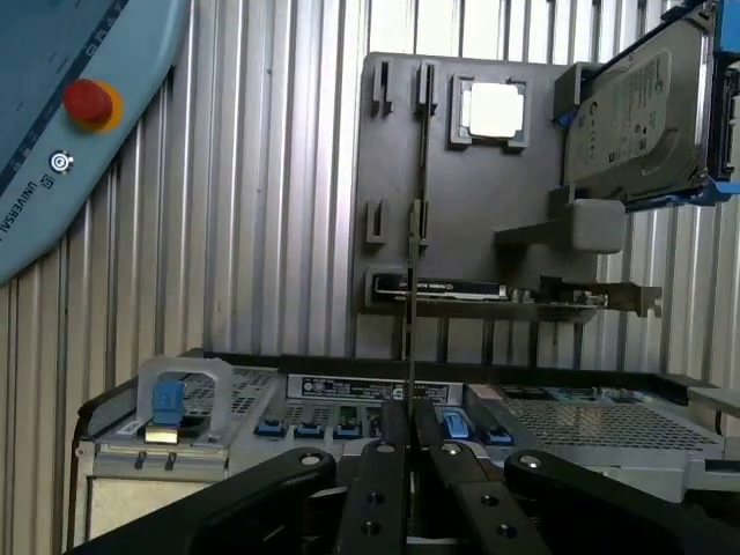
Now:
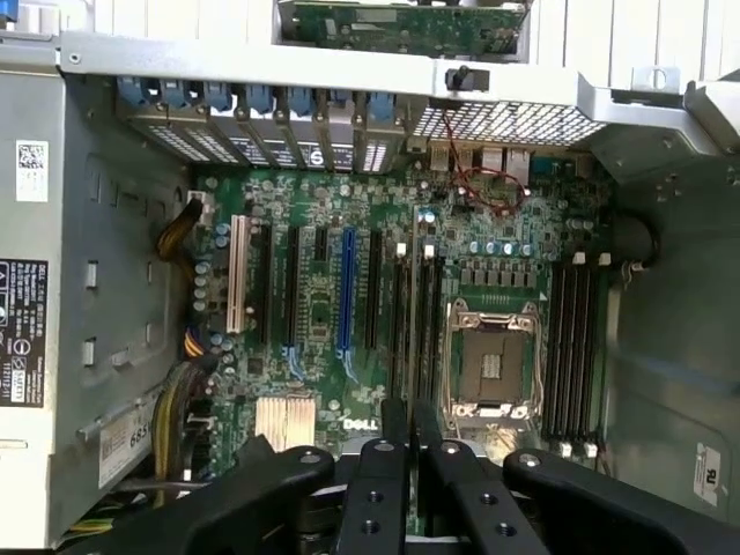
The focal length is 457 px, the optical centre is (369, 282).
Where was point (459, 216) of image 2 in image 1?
hidden
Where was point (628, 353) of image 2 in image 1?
out of view
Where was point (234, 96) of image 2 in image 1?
hidden
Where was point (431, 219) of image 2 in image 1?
hidden
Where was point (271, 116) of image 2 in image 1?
hidden
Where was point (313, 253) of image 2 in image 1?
hidden
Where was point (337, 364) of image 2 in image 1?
out of view
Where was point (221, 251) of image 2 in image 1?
hidden
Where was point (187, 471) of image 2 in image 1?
out of view
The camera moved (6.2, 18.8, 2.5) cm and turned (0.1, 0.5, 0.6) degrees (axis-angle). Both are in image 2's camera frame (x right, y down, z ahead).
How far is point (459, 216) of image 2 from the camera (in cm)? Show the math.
In image 1: hidden, so can't triangulate
Depth by eye: about 35.2 cm
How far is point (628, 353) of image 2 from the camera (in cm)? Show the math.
In image 1: out of view, so can't triangulate
Depth by eye: about 33.9 cm
